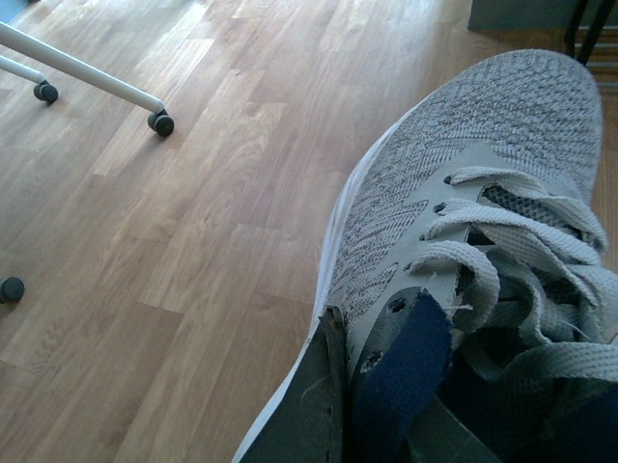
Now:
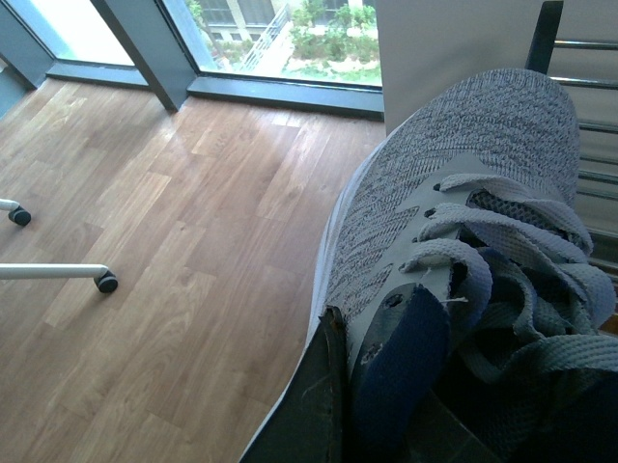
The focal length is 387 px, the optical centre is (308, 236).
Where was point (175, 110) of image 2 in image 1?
hidden
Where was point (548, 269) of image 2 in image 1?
on the gripper
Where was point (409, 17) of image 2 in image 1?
out of view
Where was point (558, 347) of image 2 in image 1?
on the gripper
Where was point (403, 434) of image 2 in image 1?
on the gripper
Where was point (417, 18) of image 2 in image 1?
out of view
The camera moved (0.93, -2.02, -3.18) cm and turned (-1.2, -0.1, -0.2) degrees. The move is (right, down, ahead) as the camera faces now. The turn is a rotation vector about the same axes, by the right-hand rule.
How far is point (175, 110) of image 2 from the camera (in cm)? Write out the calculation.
In image 1: hidden, so can't triangulate
Depth: about 138.0 cm
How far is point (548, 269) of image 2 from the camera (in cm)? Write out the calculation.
In image 1: it moves with the camera, so can't triangulate
Depth: about 9.3 cm
